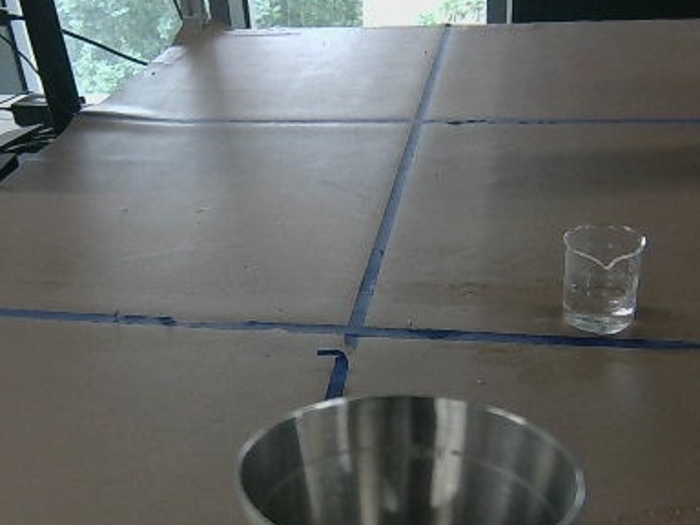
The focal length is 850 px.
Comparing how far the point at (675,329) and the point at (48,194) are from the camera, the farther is the point at (48,194).
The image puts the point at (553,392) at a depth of 0.506 metres.
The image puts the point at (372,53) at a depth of 1.160 metres.
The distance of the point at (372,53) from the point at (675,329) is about 0.711 metres.
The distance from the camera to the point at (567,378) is 0.518 metres.
